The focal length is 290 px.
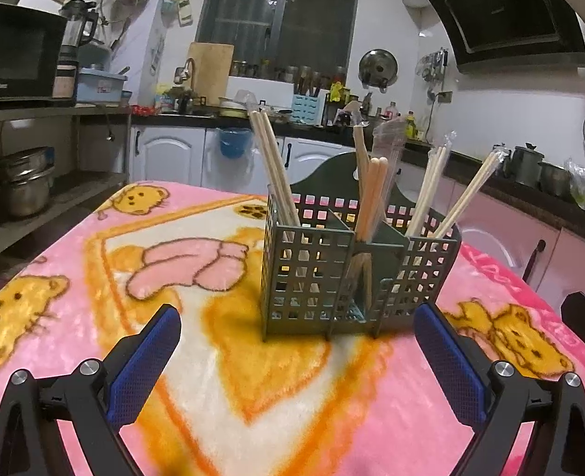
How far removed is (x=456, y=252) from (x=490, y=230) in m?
0.47

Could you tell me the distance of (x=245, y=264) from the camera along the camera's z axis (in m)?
0.36

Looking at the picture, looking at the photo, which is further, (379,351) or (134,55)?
(134,55)

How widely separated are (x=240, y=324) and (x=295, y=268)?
0.268 feet

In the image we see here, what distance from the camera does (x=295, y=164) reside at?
146.8 centimetres

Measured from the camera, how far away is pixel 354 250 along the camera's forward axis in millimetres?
222

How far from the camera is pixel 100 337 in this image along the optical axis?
0.20 m

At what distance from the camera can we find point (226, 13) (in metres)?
1.68

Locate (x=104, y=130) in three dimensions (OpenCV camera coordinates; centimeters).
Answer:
(-100.9, -57.1, 122.5)

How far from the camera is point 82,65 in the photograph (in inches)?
33.40

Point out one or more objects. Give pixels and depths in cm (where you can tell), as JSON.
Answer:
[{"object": "microwave", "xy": [4, 55]}, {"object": "dark green slotted utensil caddy", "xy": [354, 279], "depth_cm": 23.6}, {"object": "pink cartoon blanket", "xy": [60, 307], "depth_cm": 21.0}]

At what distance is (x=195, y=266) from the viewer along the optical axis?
0.34m

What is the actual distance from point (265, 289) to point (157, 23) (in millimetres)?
2009

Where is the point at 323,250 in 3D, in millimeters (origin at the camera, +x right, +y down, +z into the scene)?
(23, 10, 219)

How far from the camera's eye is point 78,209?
1.04 m

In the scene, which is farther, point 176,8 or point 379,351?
point 176,8

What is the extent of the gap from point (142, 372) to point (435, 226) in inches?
11.15

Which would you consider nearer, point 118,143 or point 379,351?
point 379,351
